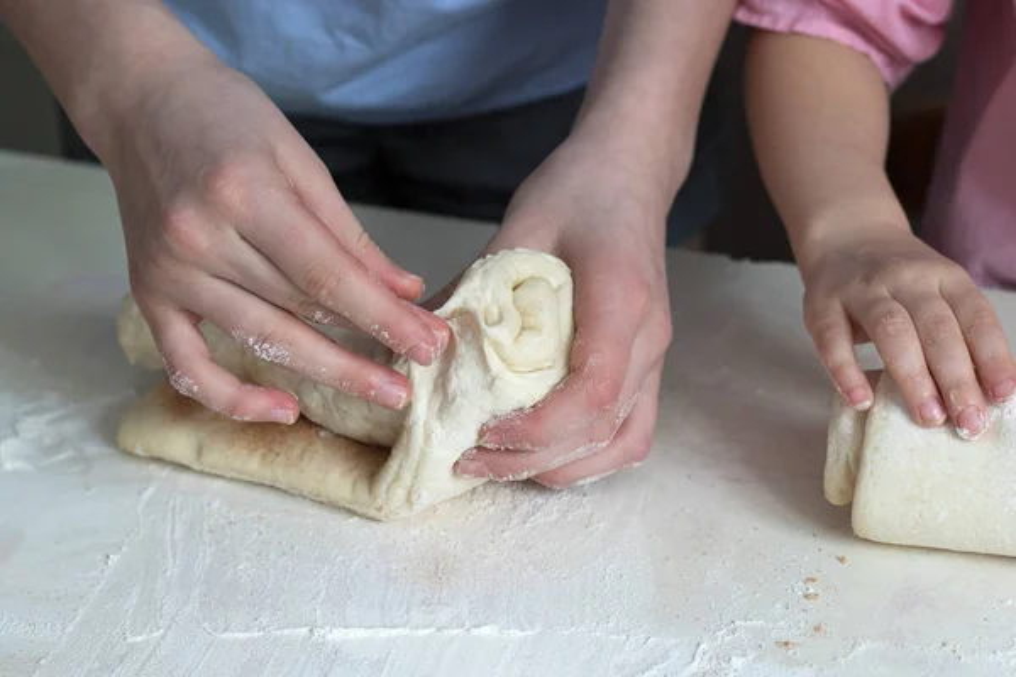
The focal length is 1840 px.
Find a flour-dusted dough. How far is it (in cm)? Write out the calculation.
Pixel: (417, 435)
Edges: (126, 449), (569, 344)
Span in pixels = √((569 − 126)² + (449 − 344)²) = 455 px
Real span ≈ 17.5 cm
Depth = focal length × real span ÷ span in pixels = 1840 × 17.5 ÷ 455 = 70.8 cm
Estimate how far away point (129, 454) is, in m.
0.76
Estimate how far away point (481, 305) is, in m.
0.70
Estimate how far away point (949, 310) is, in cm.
71.0
